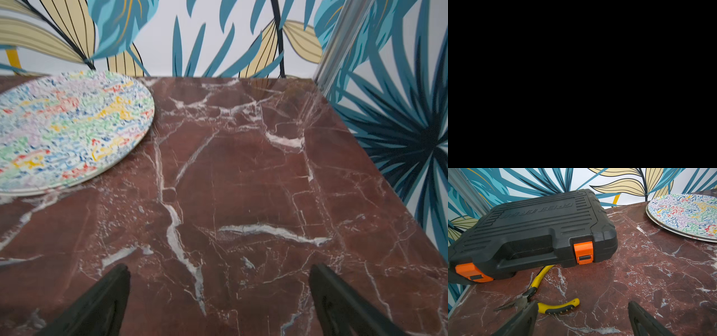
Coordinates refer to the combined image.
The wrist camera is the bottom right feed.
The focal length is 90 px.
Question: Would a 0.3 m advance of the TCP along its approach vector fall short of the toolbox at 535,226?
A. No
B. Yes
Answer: A

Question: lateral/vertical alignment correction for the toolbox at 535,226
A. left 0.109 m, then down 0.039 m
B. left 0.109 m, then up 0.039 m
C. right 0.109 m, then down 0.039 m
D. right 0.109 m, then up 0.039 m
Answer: B

